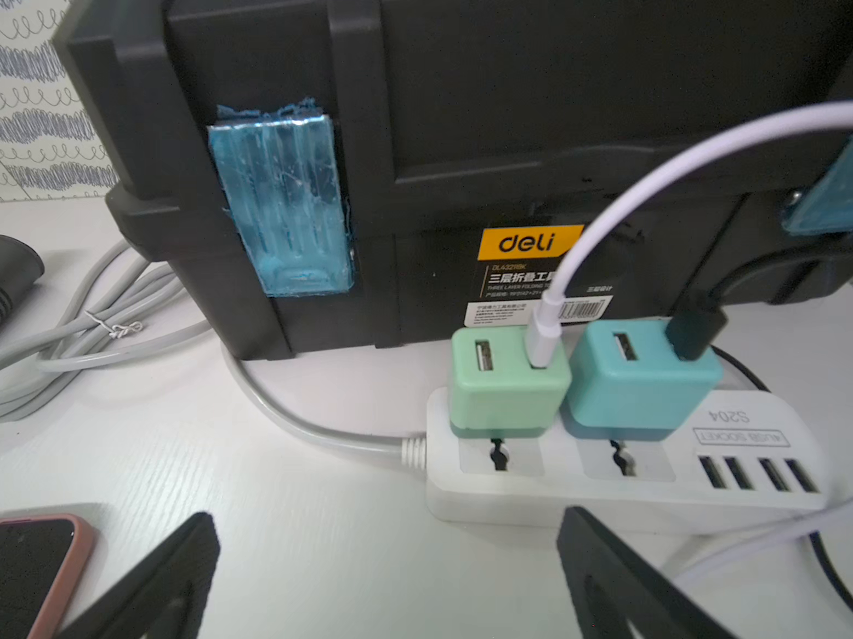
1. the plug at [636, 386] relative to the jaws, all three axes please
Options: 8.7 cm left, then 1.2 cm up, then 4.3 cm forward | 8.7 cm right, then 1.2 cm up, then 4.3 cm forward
8.7 cm right, then 1.2 cm up, then 4.3 cm forward
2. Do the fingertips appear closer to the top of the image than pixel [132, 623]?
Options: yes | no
yes
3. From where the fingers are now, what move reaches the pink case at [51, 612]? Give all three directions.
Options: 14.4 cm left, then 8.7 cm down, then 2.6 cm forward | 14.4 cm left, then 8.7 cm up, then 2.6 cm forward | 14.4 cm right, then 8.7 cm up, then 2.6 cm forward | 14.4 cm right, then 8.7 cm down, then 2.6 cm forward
14.4 cm left, then 8.7 cm down, then 2.6 cm forward
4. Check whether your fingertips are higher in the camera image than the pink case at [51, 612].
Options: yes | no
yes
